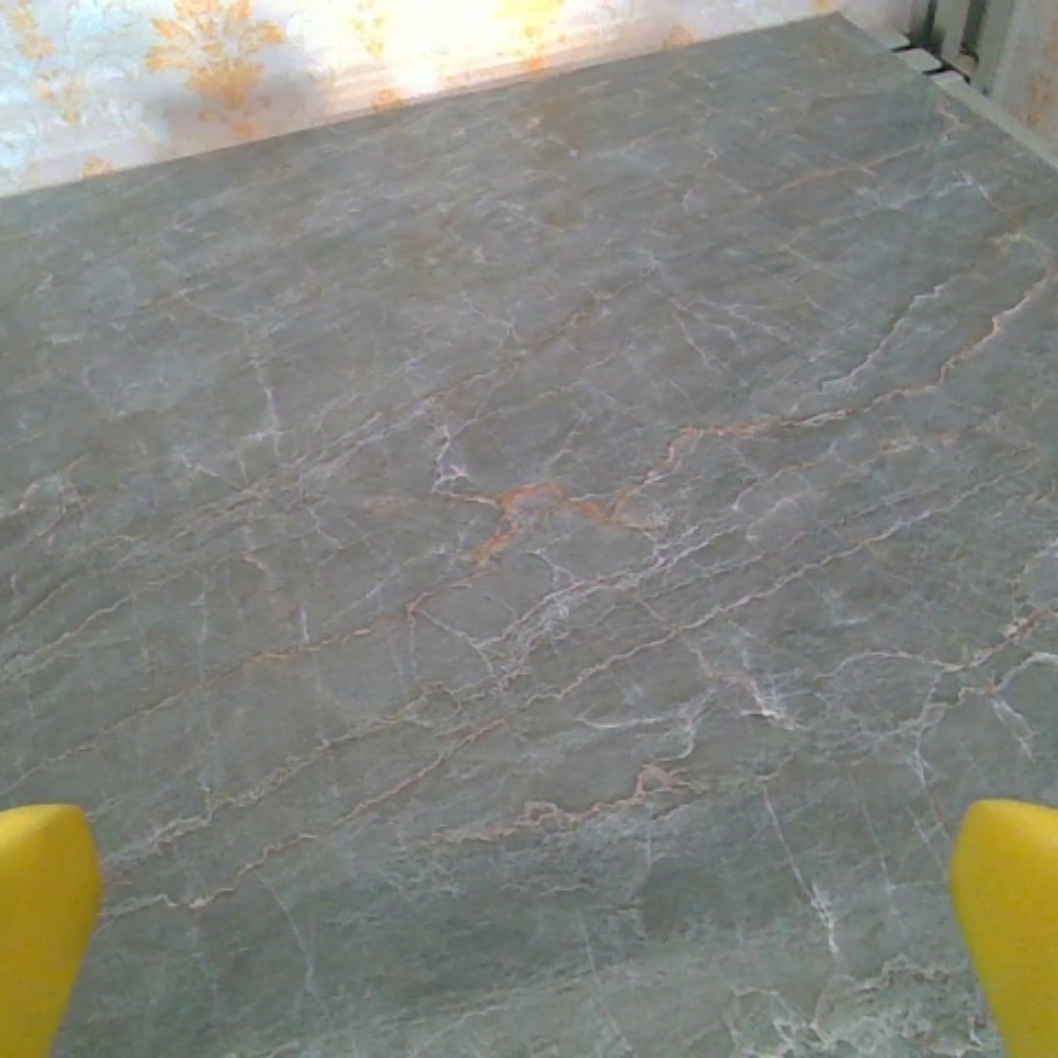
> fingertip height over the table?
I'd estimate 67 mm.
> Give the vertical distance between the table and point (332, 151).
It's 0 mm up.
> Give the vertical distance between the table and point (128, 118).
It's 15 mm up.
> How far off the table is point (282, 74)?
Its height is 20 mm.
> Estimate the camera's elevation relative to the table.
The camera is at 160 mm.
